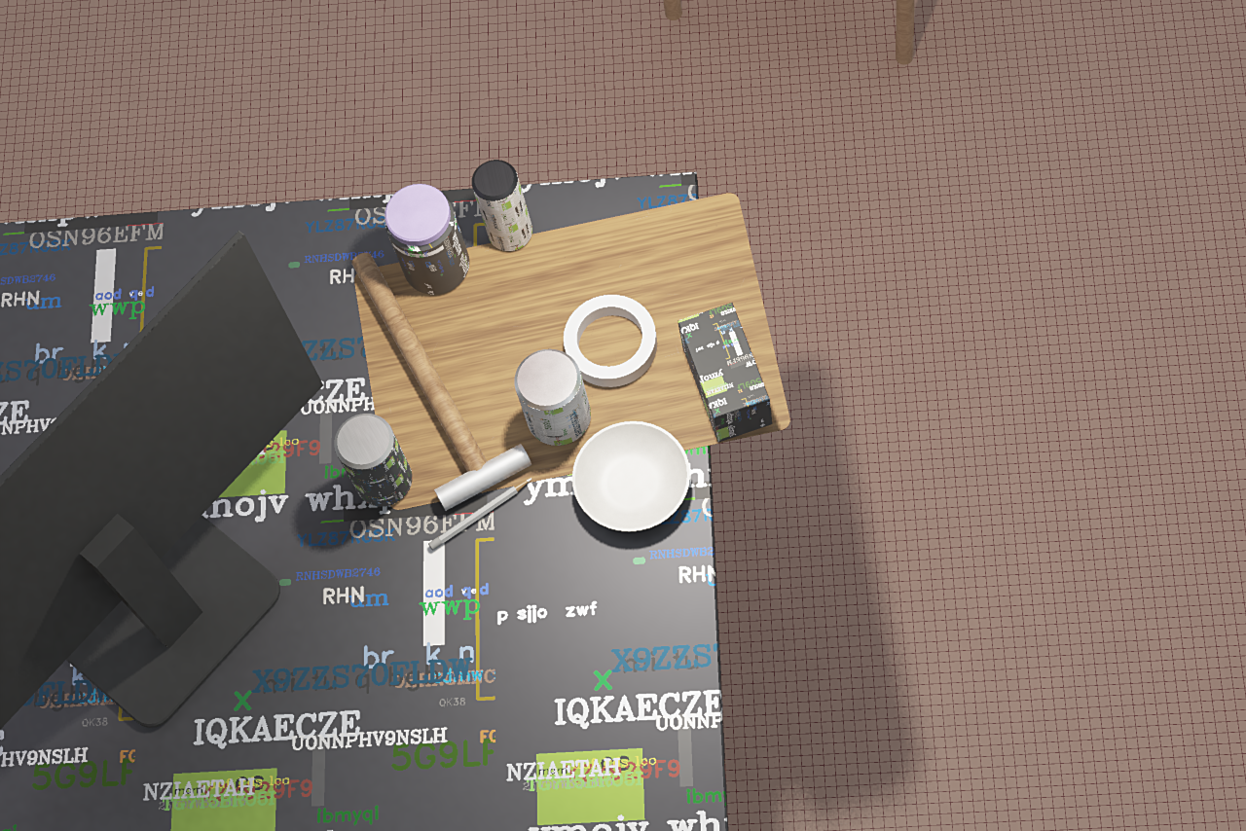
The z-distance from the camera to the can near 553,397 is 8.6 ft.
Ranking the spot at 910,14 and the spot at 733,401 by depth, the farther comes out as the spot at 910,14.
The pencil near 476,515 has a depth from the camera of 8.8 ft.
